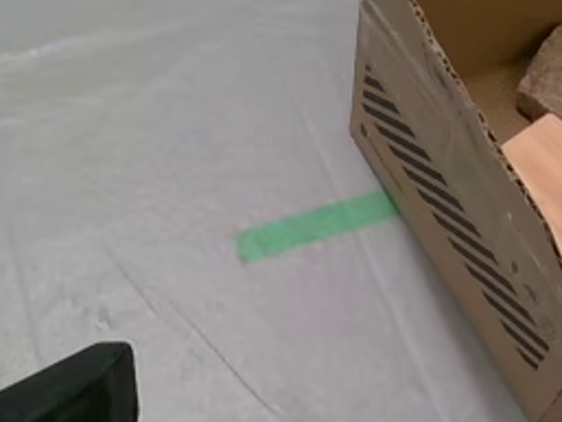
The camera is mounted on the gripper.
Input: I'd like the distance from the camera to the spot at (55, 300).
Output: 16.6 inches
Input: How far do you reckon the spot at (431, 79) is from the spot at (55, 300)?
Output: 8.4 inches
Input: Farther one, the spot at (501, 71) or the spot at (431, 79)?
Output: The spot at (501, 71)
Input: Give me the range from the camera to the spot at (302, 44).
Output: 20.2 inches
